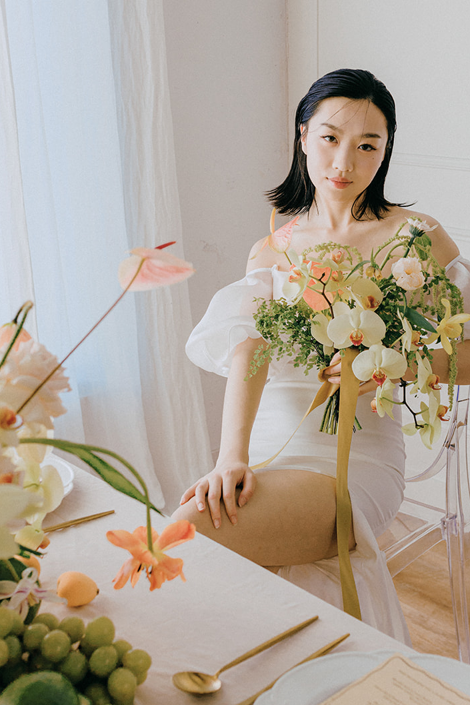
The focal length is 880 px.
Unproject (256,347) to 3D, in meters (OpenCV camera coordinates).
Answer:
(0.05, -0.01, 1.94)

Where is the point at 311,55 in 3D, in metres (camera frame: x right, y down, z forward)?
(0.28, -1.07, 3.15)

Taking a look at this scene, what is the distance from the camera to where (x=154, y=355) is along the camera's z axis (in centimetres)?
301

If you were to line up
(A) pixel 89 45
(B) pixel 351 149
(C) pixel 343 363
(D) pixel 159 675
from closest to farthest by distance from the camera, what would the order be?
(D) pixel 159 675 → (C) pixel 343 363 → (B) pixel 351 149 → (A) pixel 89 45

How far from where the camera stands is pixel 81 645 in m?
0.89

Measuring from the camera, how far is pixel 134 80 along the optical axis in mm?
2809

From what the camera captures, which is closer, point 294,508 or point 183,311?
point 294,508

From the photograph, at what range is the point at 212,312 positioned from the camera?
1.99 m

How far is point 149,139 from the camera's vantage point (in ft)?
9.36

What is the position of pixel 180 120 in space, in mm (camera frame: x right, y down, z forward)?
(-190, -808, 3055)

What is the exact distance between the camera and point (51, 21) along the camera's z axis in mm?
2643

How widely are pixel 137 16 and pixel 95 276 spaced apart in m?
0.83

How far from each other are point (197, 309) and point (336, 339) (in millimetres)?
2020

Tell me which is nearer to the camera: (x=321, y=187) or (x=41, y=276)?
(x=321, y=187)

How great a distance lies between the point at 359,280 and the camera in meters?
1.24

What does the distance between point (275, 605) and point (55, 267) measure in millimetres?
1880

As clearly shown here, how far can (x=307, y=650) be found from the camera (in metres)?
0.98

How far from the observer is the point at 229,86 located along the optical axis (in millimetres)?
3141

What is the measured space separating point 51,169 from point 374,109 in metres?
1.25

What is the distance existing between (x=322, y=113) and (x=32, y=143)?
1119 mm

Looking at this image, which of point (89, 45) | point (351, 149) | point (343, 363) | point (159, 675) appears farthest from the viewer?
point (89, 45)

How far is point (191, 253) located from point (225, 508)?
67.8 inches

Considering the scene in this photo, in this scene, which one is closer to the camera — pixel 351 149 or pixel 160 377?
pixel 351 149
